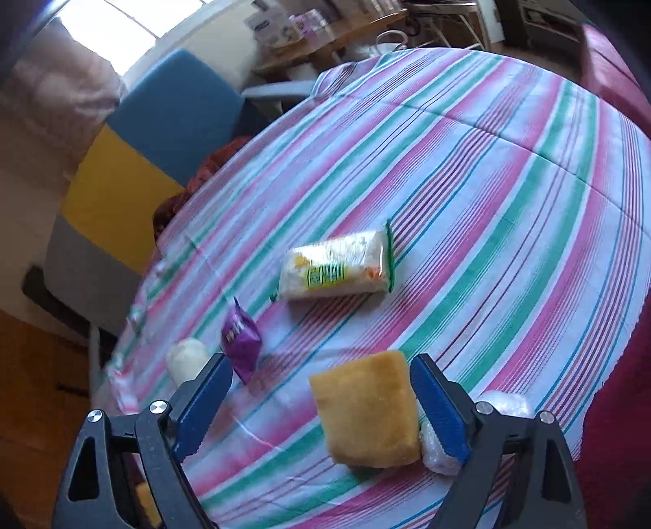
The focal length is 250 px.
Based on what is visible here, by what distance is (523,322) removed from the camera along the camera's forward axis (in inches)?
4.80

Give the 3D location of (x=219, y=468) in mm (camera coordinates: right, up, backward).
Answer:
(-104, -191, -192)

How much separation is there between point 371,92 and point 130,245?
908 mm

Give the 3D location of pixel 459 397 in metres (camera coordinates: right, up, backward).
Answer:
(0.051, -0.042, -0.075)

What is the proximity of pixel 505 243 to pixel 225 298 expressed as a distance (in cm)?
28.4

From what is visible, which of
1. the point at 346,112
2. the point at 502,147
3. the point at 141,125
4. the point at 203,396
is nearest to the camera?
the point at 203,396

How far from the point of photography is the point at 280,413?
0.188 m

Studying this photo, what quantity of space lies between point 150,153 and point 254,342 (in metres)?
0.816

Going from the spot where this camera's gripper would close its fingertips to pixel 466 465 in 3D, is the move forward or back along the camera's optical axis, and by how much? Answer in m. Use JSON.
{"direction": "back", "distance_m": 0.084}

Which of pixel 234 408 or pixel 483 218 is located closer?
pixel 483 218

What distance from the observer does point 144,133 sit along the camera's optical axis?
562 mm

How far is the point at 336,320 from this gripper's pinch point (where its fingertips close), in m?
0.069

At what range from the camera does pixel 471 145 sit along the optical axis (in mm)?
185

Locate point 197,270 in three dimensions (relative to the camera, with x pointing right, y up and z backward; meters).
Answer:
(-0.177, 0.020, -0.330)

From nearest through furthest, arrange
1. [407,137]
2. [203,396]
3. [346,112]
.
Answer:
[203,396] → [407,137] → [346,112]

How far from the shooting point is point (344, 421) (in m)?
0.130

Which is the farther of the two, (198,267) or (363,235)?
(198,267)

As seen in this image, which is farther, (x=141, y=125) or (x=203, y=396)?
(x=141, y=125)

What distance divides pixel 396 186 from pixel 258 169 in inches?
9.11

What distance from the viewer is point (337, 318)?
0.197 m

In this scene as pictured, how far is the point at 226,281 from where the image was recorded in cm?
28.6

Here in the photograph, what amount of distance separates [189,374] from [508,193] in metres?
0.330

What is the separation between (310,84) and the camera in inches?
17.26

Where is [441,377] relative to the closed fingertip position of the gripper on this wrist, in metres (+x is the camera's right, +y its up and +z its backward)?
(0.048, -0.001, 0.041)

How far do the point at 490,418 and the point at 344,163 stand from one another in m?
0.273

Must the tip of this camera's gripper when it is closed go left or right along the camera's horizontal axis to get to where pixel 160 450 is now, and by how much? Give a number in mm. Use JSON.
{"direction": "left", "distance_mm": 47}

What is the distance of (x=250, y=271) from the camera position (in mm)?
271
